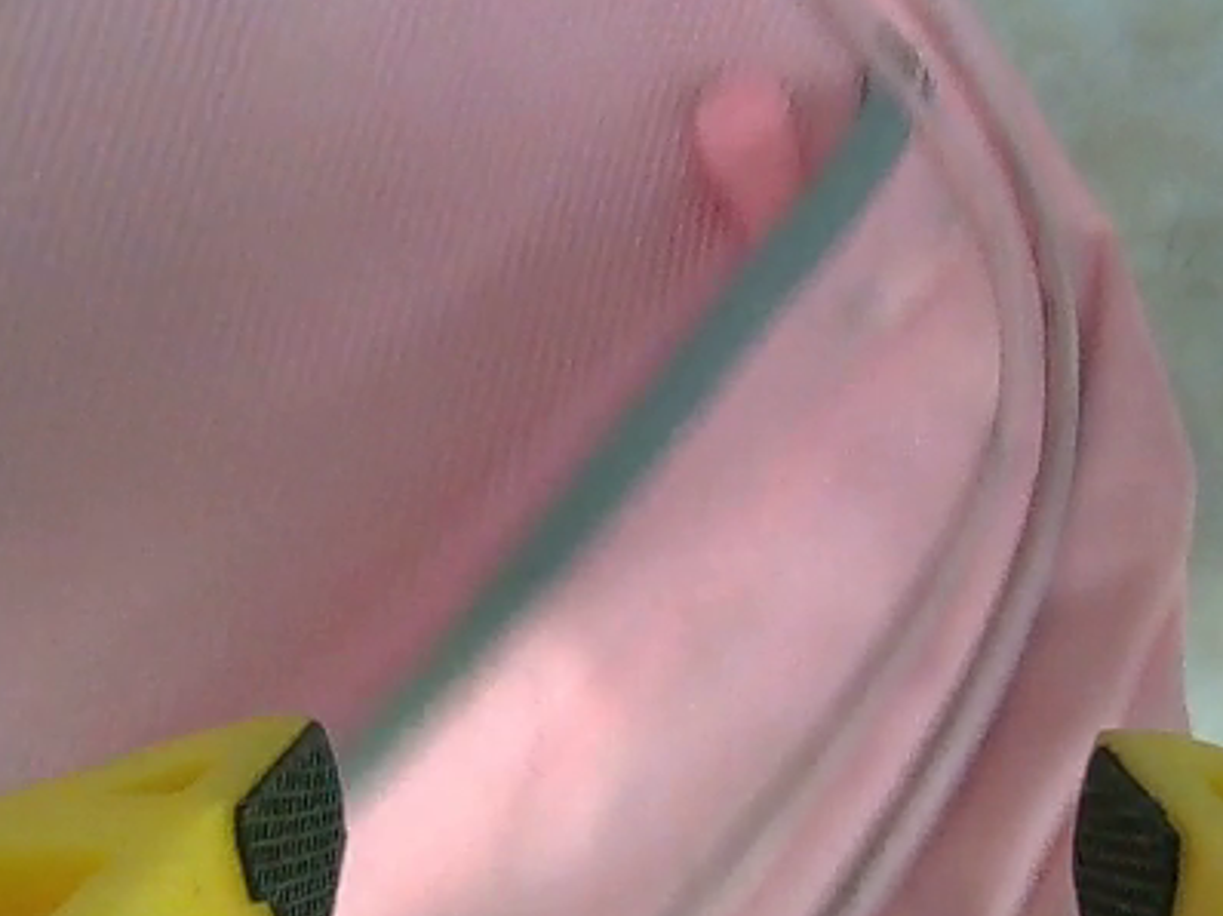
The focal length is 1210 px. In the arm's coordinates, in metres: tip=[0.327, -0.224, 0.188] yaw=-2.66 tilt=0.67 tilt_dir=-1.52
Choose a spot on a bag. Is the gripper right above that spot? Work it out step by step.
Bag: at (416, 244)
Where the gripper would land: (454, 617)
Error right in the image ≈ -0.017 m
Error up in the image ≈ 0.062 m
Image right, in the arm's axes = (cos(yaw), sin(yaw)) = (cos(-2.66), sin(-2.66)) = (-0.886, -0.463)
Image up, in the arm's axes = (-sin(yaw), cos(yaw)) = (0.463, -0.886)
Move = error right × image right + error up × image up = -0.017 × (-0.886, -0.463) + 0.062 × (0.463, -0.886) = (0.044, -0.047) m
Goal = tip + move = (0.327, -0.224) + (0.044, -0.047) = (0.371, -0.271) m
Distance to move = √(0.044² + (-0.047)²) = 0.064 m
Lined up (within 0.02 m)? 0.064 ≥ 0.02, so no
